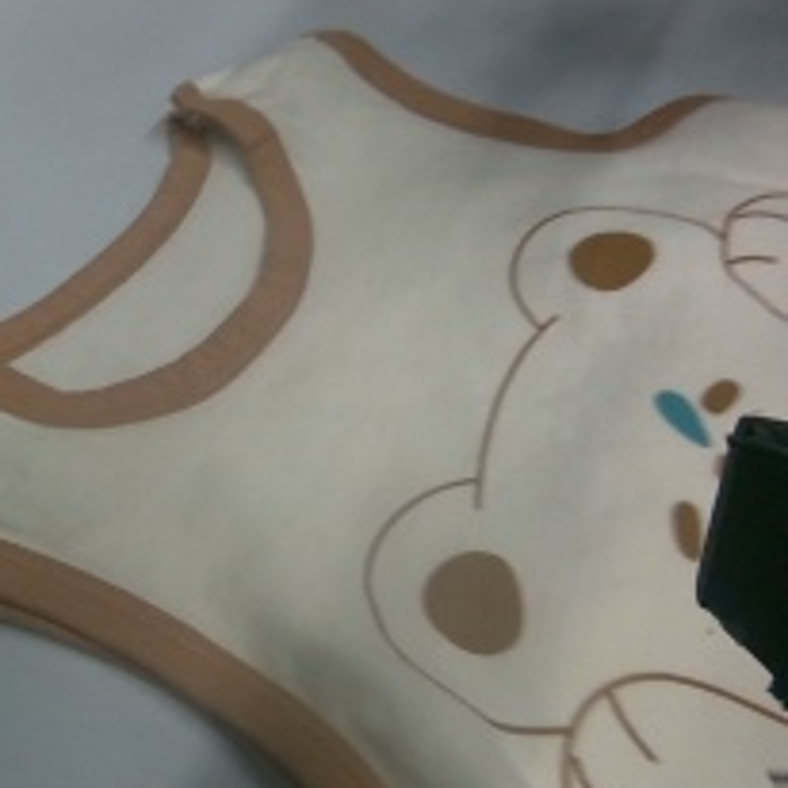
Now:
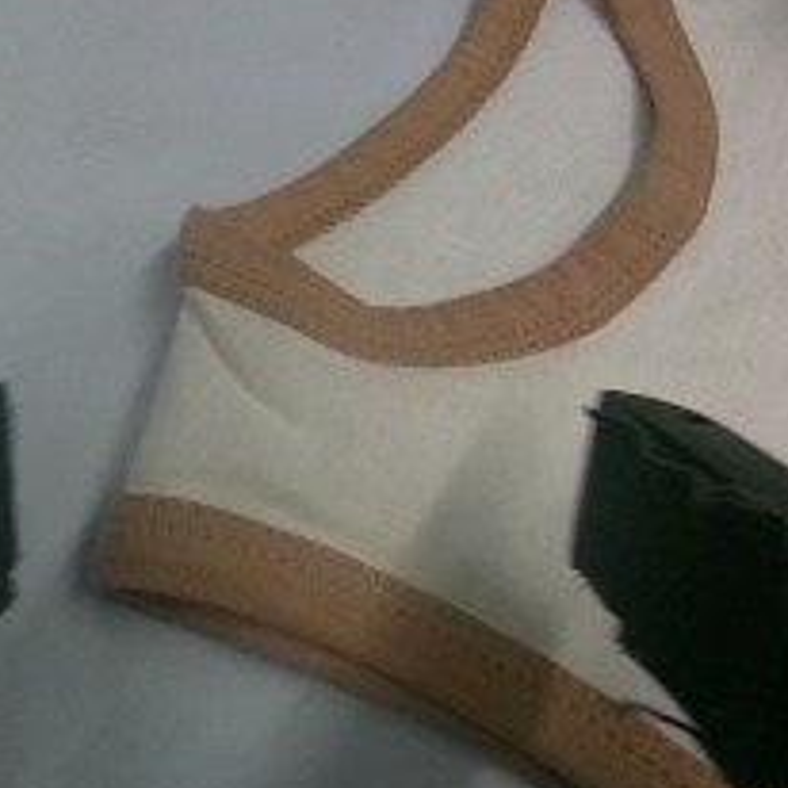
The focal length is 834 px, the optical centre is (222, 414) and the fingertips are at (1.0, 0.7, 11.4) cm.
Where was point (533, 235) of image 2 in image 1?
[179, 336]
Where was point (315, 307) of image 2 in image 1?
[17, 396]
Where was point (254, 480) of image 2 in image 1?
out of view
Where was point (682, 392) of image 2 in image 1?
[258, 433]
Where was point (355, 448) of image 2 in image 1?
[30, 481]
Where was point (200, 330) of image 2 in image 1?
out of view
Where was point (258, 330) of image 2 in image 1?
out of view
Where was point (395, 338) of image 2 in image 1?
[72, 411]
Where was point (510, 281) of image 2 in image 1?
[155, 369]
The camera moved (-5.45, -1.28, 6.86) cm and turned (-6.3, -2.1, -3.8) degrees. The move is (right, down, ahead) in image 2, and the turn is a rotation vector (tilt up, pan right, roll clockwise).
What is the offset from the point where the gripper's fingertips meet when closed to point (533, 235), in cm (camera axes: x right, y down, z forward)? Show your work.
Same point in image 1: (179, 336)
Lens distortion: small
Corrected for the turn = (179, 336) rotated by (6.3, 2.1, 3.8) degrees = (218, 241)
Parallax in x = 218 − 533 = -315 px
Pixels from centre = 218 − 222 = -4 px
Depth = (focal length × move right − pixels from centre × move ahead) ÷ parallax = (834 × (-5.45) − (-4) × 6.86) ÷ (-315) = (-4545.3 − (-27.44)) ÷ (-315) = -4517.86 ÷ (-315) = 14.3 cm
Right of the camera = (x − centre x) × depth ÷ focal length = (533 − 222) × 14.3 ÷ 834 = 5.3 cm
Down from the camera = (y − centre y) × depth ÷ focal length = (235 − 414) × 14.3 ÷ 834 = -3.1 cm
Offset = (right, down, depth) − fingertips = (5.3, -3.1, 14.3) − (1.0, 0.7, 11.4) = (4.3, -3.8, 2.9) cm
Between the fingers? no
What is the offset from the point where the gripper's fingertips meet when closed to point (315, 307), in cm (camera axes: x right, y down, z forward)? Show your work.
Same point in image 1: (17, 396)
Lens distortion: small
Corrected for the turn = (17, 396) rotated by (6.3, 2.1, 3.8) degrees = (52, 292)
Parallax in x = 52 − 315 = -263 px
Pixels from centre = 52 − 222 = -170 px
Depth = (focal length × move right − pixels from centre × move ahead) ÷ parallax = (834 × (-5.45) − (-170) × 6.86) ÷ (-263) = (-4545.3 − (-1166.2)) ÷ (-263) = -3379.1 ÷ (-263) = 12.8 cm
Right of the camera = (x − centre x) × depth ÷ focal length = (315 − 222) × 12.8 ÷ 834 = 1.4 cm
Down from the camera = (y − centre y) × depth ÷ focal length = (307 − 414) × 12.8 ÷ 834 = -1.6 cm
Offset = (right, down, depth) − fingertips = (1.4, -1.6, 12.8) − (1.0, 0.7, 11.4) = (0.4, -2.3, 1.4) cm
Between the fingers? no
